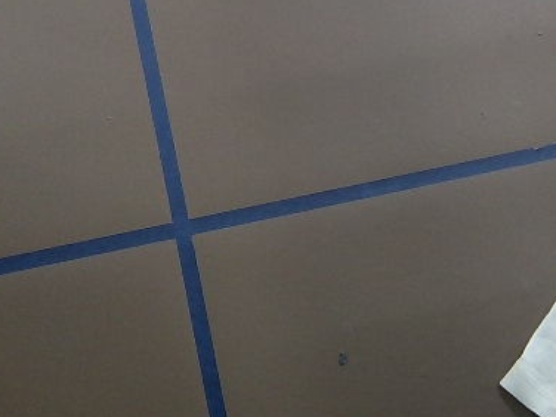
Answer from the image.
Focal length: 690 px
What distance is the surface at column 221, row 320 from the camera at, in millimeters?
417 mm
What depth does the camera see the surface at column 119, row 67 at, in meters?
0.442 m
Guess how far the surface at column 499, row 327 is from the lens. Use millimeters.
419 mm
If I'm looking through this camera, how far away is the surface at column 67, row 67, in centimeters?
44.1 cm
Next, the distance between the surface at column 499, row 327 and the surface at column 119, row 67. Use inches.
11.4 in
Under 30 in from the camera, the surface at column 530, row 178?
Yes
